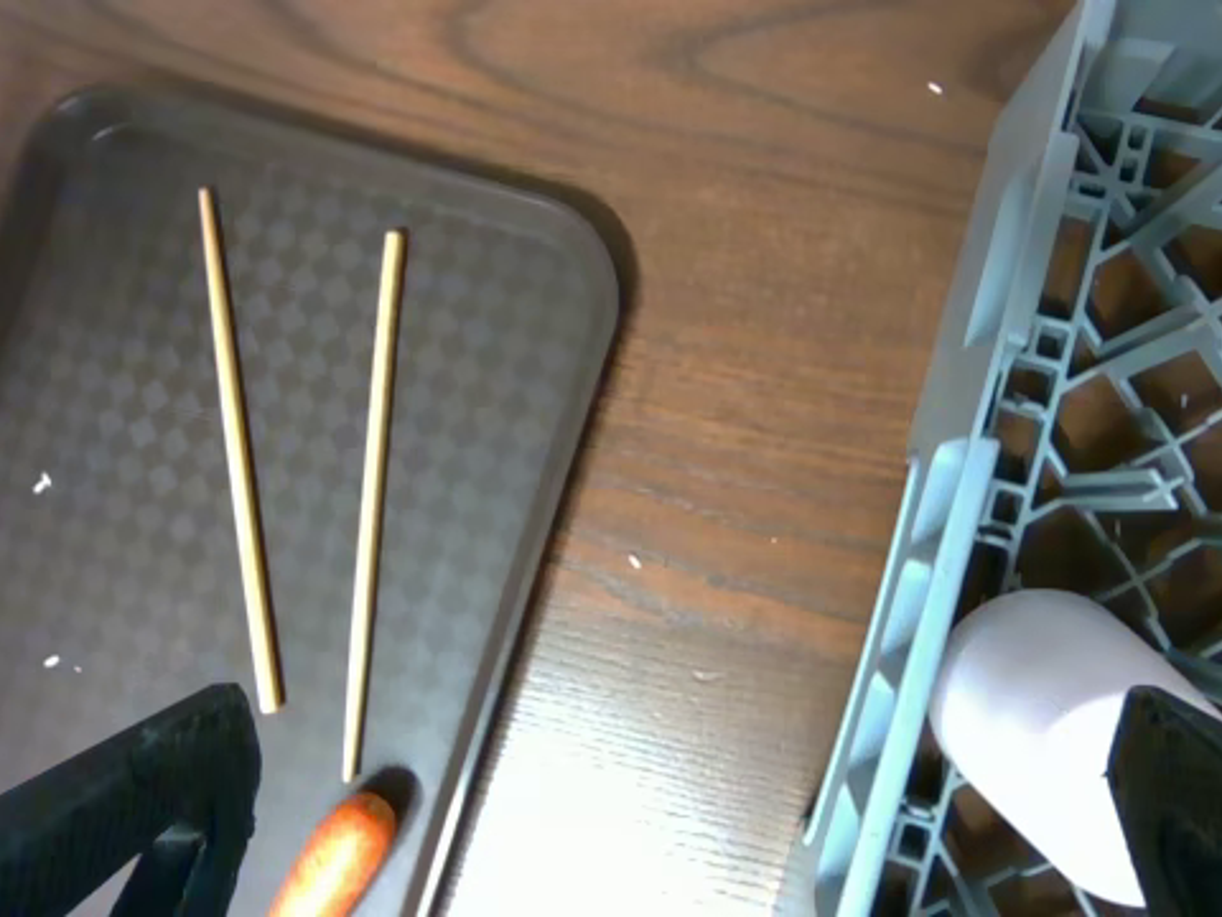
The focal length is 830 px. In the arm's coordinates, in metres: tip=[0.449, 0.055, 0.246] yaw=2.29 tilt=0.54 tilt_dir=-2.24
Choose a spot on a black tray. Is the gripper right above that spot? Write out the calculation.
Black tray: pixel (77, 571)
Spot straight below the gripper: (764, 600)
Error right in the picture ≈ -0.317 m
Error up in the picture ≈ 0.008 m
Picture right, in the arm's axes = (cos(yaw), sin(yaw)) = (cos(2.29), sin(2.29)) = (-0.659, 0.752)
Picture up, in the arm's axes = (-sin(yaw), cos(yaw)) = (-0.752, -0.659)
Move = error right × picture right + error up × picture up = -0.317 × (-0.659, 0.752) + 0.008 × (-0.752, -0.659) = (0.203, -0.244) m
New position = tip + move = (0.449, 0.055) + (0.203, -0.244) = (0.652, -0.189) m
Distance to move = √(0.203² + (-0.244)²) = 0.317 m
Lined up (within 0.02 m)? 0.317 ≥ 0.02, so no
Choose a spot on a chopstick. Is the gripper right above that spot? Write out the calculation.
Chopstick: pixel (235, 436)
Spot straight below the gripper: (764, 600)
Error right in the picture ≈ -0.239 m
Error up in the picture ≈ 0.070 m
Picture right, in the arm's axes = (cos(yaw), sin(yaw)) = (cos(2.29), sin(2.29)) = (-0.659, 0.752)
Picture up, in the arm's axes = (-sin(yaw), cos(yaw)) = (-0.752, -0.659)
Move = error right × picture right + error up × picture up = -0.239 × (-0.659, 0.752) + 0.070 × (-0.752, -0.659) = (0.105, -0.226) m
New position = tip + move = (0.449, 0.055) + (0.105, -0.226) = (0.554, -0.171) m
Distance to move = √(0.105² + (-0.226)²) = 0.249 m
Lined up (within 0.02 m)? 0.249 ≥ 0.02, so no
